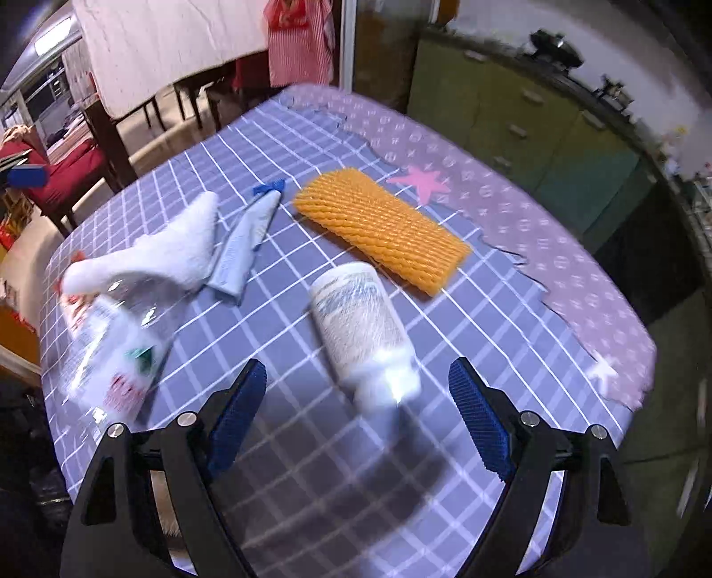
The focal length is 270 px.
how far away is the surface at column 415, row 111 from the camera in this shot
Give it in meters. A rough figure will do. 1.33m or so.
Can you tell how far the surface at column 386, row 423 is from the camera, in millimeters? About 157mm.
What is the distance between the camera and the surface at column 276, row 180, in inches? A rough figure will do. 10in or so.
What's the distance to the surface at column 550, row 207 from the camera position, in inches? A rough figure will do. 47in or so.
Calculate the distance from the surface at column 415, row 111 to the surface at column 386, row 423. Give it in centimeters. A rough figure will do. ~167cm
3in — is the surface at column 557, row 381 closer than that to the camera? no
